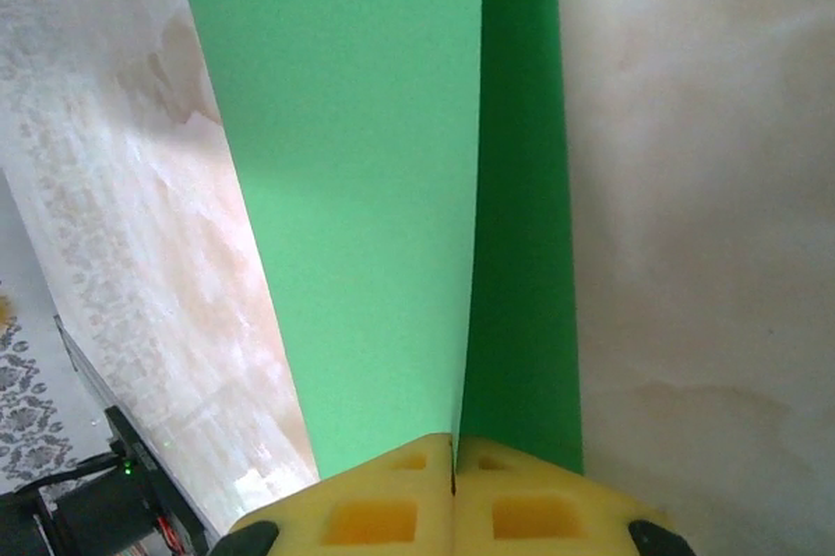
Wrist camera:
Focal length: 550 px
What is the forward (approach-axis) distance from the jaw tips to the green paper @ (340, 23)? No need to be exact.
~3 cm
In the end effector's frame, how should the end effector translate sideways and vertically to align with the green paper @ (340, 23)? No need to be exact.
left: 2 cm, up: 7 cm
